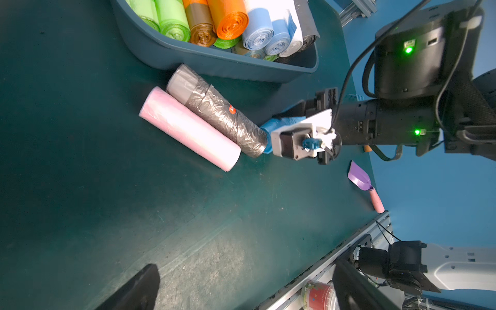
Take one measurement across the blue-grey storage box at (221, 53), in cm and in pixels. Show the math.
Real size ≈ 28.8 cm
Edge pixels: (119, 29), (307, 73)
Size in the image = √((307 - 119)² + (73 - 29)²) = 193 px
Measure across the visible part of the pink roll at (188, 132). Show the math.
Real size ≈ 3.7 cm
Edge pixels: (182, 143), (199, 117)
Size in the image = √((199 - 182)² + (143 - 117)²) = 31 px
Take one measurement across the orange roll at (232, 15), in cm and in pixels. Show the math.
Real size ≈ 4.4 cm
Edge pixels: (213, 21), (246, 11)
Size in the image = √((246 - 213)² + (21 - 11)²) = 34 px
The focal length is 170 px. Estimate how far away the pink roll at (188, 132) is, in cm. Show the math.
Depth = focal length · real size / size in the image = 170 · 3.7 / 31 = 20.3 cm
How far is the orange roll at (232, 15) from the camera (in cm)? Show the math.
Depth = focal length · real size / size in the image = 170 · 4.4 / 34 = 22.0 cm
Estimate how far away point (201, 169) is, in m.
0.247
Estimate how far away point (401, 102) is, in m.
0.188
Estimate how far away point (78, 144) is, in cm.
17.5
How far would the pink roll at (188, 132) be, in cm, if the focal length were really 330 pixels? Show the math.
Depth = focal length · real size / size in the image = 330 · 3.7 / 31 = 39.4 cm
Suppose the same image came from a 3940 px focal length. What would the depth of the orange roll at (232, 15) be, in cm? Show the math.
Depth = focal length · real size / size in the image = 3940 · 4.4 / 34 = 509.9 cm
